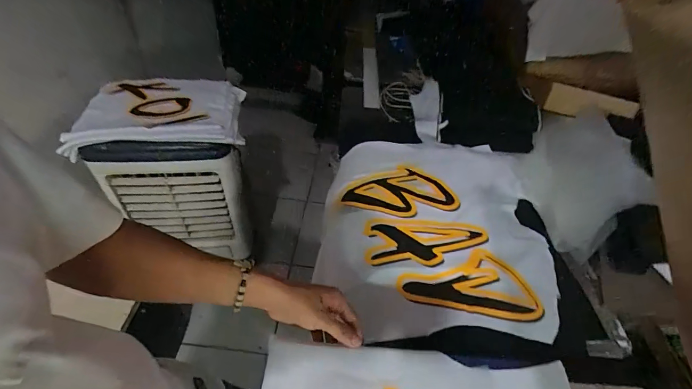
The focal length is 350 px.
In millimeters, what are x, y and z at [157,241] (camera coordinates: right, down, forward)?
(-223, 57, 415)

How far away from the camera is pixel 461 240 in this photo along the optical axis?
65.2 centimetres

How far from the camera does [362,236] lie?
2.128 ft

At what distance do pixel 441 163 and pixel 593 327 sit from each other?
424 mm

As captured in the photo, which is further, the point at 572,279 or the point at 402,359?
the point at 572,279

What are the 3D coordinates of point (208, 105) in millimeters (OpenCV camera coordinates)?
(-384, -248, 983)

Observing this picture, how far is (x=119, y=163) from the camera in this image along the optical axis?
92.1 cm

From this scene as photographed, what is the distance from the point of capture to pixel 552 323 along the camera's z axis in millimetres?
582

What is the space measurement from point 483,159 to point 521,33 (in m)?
0.504

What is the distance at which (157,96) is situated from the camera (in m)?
0.995

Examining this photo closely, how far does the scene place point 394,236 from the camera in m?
0.647

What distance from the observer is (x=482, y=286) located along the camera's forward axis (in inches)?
23.56

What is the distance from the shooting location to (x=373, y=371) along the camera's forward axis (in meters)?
0.447

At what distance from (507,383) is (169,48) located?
1.498 metres

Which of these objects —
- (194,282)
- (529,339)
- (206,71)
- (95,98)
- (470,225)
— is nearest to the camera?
(194,282)

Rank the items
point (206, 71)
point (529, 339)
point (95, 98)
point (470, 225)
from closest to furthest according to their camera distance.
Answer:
1. point (529, 339)
2. point (470, 225)
3. point (95, 98)
4. point (206, 71)

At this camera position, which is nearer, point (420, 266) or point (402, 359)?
point (402, 359)

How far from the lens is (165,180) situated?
1.014 metres

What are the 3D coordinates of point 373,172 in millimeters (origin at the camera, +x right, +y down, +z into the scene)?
(60, -48, 769)

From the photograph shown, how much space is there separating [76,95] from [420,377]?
3.822ft

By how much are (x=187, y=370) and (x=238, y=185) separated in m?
0.701

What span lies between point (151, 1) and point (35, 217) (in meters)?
1.260
